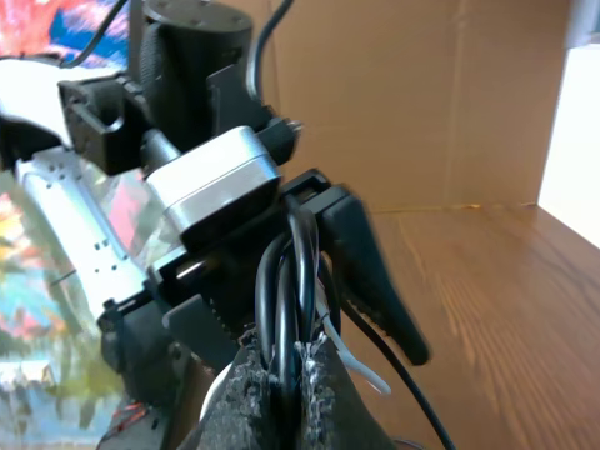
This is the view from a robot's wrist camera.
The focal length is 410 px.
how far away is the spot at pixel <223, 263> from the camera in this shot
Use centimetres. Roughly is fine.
Approx. 18 cm

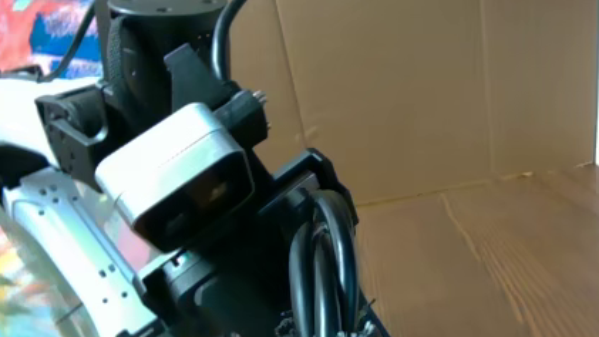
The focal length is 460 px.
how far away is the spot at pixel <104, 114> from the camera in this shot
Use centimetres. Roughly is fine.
Approx. 28 cm

